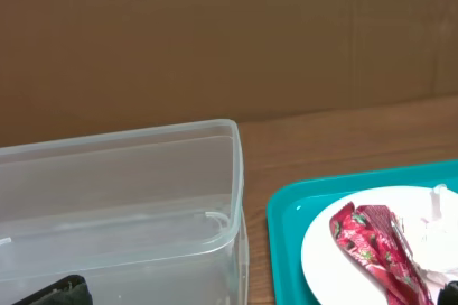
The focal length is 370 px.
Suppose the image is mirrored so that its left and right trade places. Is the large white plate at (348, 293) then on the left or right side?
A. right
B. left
B. left
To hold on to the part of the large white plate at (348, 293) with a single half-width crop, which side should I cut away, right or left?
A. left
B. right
A. left
